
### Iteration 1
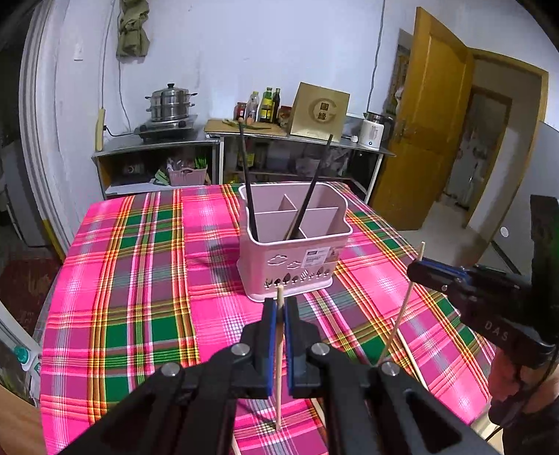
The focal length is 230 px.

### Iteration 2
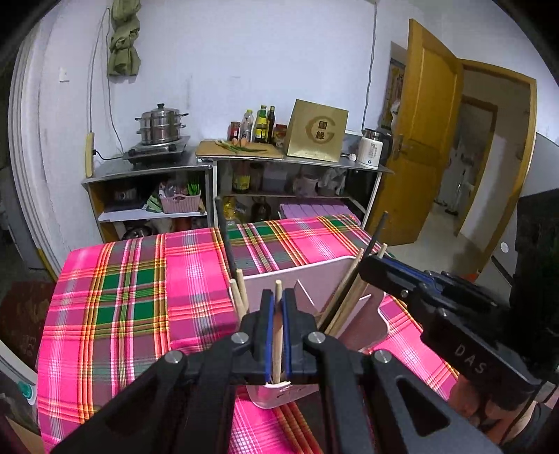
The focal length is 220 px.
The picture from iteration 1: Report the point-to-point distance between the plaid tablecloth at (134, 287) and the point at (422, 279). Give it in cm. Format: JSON {"result_cm": 37.6}
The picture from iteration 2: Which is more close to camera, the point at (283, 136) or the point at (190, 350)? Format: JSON {"result": "point at (190, 350)"}
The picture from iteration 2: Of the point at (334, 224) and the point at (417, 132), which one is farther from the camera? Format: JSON {"result": "point at (417, 132)"}
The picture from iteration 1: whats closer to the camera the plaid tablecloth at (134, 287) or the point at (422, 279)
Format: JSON {"result": "point at (422, 279)"}
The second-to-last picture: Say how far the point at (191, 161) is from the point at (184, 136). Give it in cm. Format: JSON {"result_cm": 15.1}
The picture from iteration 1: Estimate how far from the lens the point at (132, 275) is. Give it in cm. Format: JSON {"result_cm": 31.3}
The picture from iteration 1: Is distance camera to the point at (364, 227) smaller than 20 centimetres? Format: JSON {"result": false}
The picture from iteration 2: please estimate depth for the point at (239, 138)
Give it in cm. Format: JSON {"result_cm": 129.3}
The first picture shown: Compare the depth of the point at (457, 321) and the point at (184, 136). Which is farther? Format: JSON {"result": "point at (184, 136)"}
